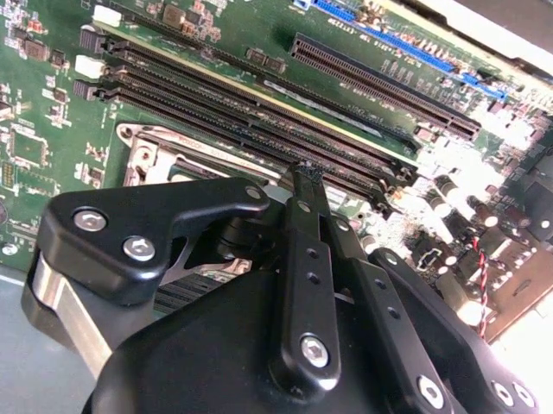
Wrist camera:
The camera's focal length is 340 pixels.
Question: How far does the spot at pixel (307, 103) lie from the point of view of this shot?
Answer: About 13.5 cm.

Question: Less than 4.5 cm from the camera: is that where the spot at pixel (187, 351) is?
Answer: no

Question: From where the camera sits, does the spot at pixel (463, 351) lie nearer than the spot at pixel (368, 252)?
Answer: yes

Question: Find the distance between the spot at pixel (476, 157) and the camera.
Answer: It's 16.5 cm away.

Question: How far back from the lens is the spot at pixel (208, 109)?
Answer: About 15.4 cm.

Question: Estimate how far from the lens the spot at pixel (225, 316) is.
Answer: It's roughly 7.1 cm from the lens.

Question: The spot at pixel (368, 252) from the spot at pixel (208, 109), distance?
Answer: Close to 11.0 cm.

